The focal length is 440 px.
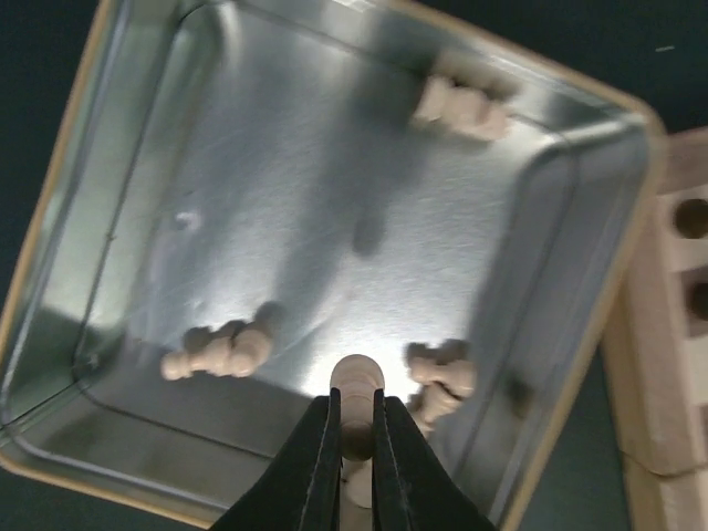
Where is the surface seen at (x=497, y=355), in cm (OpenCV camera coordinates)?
(6.6, 4.1, 20.2)

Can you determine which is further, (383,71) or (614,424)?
(614,424)

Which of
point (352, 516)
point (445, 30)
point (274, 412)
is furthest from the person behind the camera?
point (274, 412)

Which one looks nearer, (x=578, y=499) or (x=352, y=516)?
(x=352, y=516)

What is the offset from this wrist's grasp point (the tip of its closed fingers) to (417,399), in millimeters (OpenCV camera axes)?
(28, 27, 103)

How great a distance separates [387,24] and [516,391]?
152 mm

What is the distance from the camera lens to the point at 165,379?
194 mm

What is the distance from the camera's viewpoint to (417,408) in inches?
7.79

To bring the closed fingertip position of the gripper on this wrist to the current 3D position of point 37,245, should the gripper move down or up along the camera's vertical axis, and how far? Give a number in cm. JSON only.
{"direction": "up", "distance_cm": 4.0}

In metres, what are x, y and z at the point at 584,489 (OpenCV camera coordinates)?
(0.114, 0.110, 0.214)

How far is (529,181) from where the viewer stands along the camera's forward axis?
0.194 m

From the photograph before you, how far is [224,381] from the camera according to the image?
0.196 meters

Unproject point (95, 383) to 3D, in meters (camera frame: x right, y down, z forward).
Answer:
(-0.116, 0.051, 0.192)

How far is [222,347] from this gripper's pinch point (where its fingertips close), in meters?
0.102

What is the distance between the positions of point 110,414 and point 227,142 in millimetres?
129

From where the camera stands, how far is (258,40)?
18.2 cm

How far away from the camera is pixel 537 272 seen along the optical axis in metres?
0.196

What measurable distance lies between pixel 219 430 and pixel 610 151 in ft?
0.660

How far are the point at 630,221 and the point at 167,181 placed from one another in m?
0.179

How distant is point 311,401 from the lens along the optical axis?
199 millimetres

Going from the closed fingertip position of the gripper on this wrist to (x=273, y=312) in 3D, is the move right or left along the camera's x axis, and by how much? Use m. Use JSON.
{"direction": "left", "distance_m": 0.037}

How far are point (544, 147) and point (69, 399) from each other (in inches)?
9.18

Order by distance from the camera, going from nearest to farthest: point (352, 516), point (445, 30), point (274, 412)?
point (445, 30) → point (352, 516) → point (274, 412)

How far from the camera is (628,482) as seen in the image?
0.691 ft

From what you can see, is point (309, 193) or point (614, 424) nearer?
point (309, 193)

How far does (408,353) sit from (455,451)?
0.055 m

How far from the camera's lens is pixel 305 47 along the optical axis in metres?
0.184
